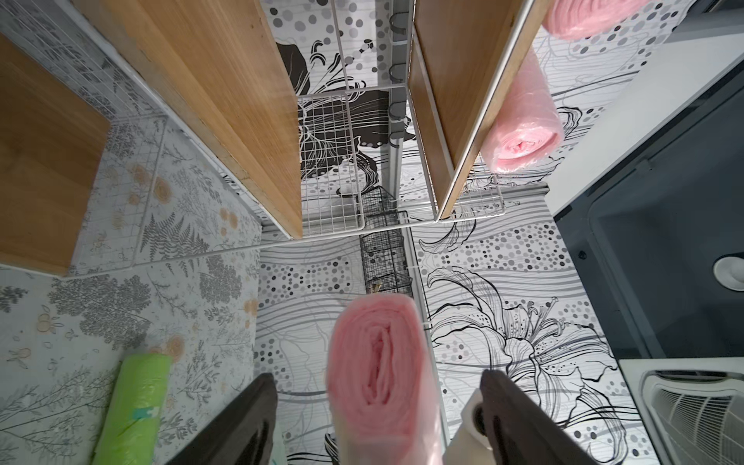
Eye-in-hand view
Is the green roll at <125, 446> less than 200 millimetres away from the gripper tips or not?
Nope.
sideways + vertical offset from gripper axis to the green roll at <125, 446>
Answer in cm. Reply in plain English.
The sideways and vertical offset from the gripper's axis to the green roll at <125, 446> is 27.4 centimetres left and 23.3 centimetres down.
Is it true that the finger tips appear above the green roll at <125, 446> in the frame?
Yep.
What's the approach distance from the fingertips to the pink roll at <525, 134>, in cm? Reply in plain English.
To be level with the pink roll at <525, 134>, the gripper must still advance 11.7 centimetres.
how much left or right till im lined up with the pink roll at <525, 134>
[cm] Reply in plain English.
The lateral move that lines the hand up with the pink roll at <525, 134> is 9.7 centimetres right.
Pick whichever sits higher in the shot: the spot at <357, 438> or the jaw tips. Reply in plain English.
The jaw tips are higher in the shot.
